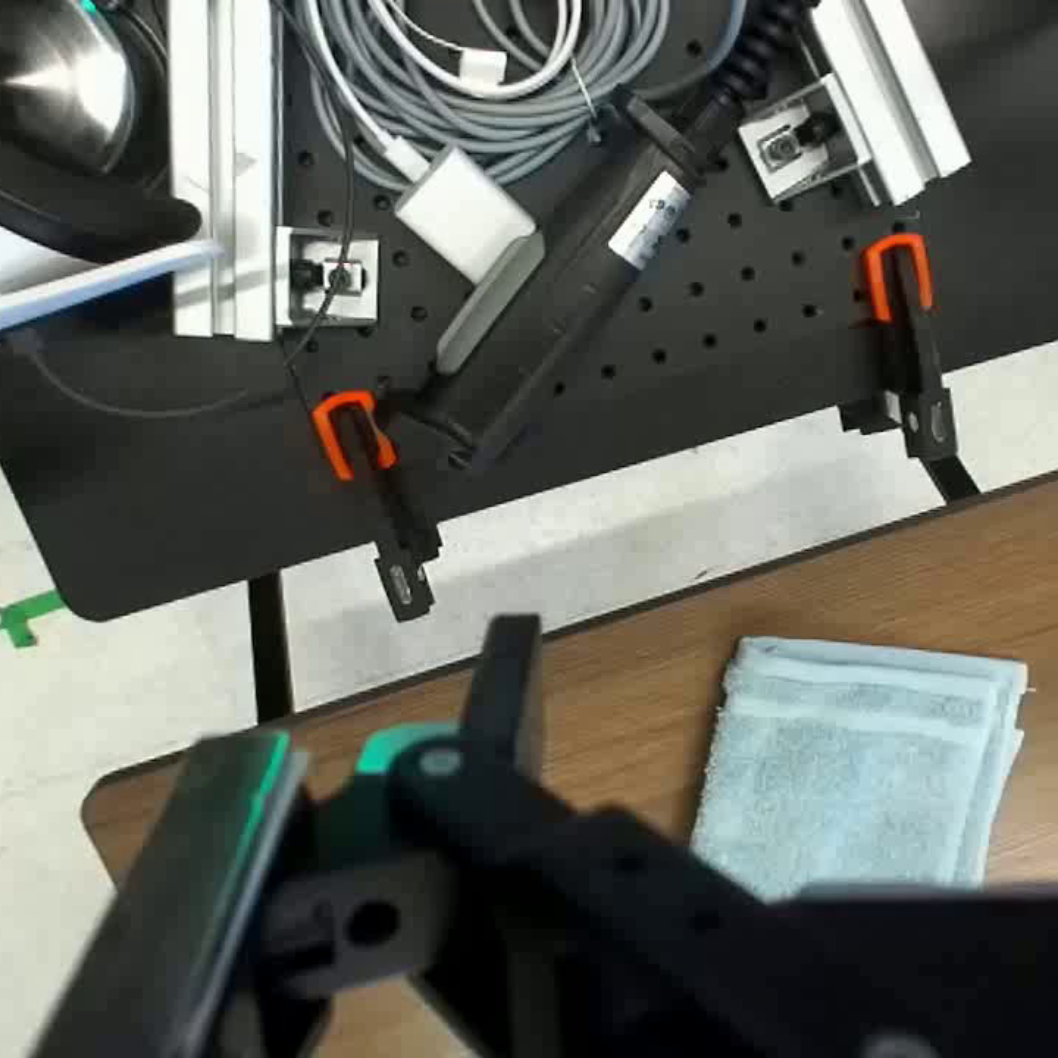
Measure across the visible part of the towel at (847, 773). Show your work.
Actual span ~ 17.8 cm
Endpoints: (706, 759), (1003, 790)
Span in pixels = sqrt((1003 - 706)**2 + (790 - 759)**2) = 299 px
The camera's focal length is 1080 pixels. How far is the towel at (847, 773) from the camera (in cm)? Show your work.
Distance from the camera = focal length * actual span / span in pixels = 1080 * 17.8 / 299 = 64.3 cm
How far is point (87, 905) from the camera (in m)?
1.325
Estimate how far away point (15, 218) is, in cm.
32.1
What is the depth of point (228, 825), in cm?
10.1
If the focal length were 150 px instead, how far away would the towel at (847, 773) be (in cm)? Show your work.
Distance from the camera = focal length * actual span / span in pixels = 150 * 17.8 / 299 = 8.9 cm
